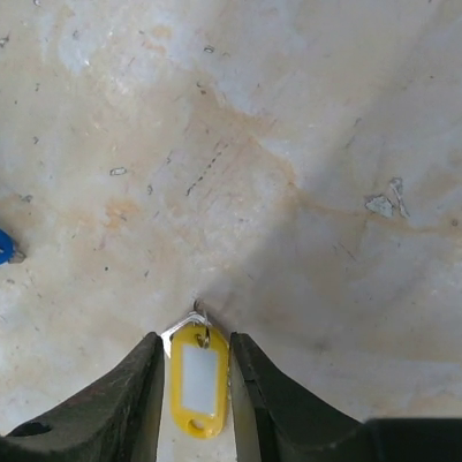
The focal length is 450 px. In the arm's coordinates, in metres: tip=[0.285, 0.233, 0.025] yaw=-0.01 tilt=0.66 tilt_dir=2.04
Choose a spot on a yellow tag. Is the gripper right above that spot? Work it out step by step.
Yellow tag: pixel (199, 363)
Spot straight below the gripper: (210, 329)
Offset right in the image ~ -0.004 m
Offset up in the image ~ -0.014 m
Image right, in the arm's axes = (cos(yaw), sin(yaw)) = (cos(-0.01), sin(-0.01)) = (1.000, -0.010)
Image up, in the arm's axes = (-sin(yaw), cos(yaw)) = (0.010, 1.000)
Move = offset right * image right + offset up * image up = -0.004 * (1.000, -0.010) + (-0.014) * (0.010, 1.000) = (-0.004, -0.014) m
New position = tip + move = (0.285, 0.233) + (-0.004, -0.014) = (0.281, 0.219) m
Distance to move = sqrt((-0.004)**2 + (-0.014)**2) = 0.015 m
Lined up (within 0.02 m)? 0.015 < 0.02, so yes
